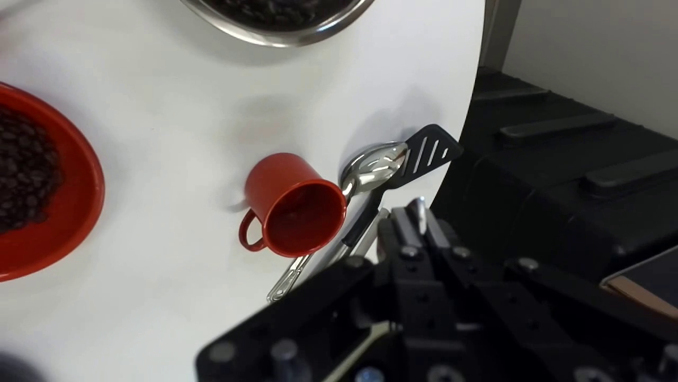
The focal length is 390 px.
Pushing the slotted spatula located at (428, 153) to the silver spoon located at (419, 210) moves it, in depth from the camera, closer
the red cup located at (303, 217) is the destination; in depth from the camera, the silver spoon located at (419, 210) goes farther
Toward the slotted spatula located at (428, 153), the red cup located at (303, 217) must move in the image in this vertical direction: up.
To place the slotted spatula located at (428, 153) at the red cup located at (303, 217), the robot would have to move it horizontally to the left in the image.
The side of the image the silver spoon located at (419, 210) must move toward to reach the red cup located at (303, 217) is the left.
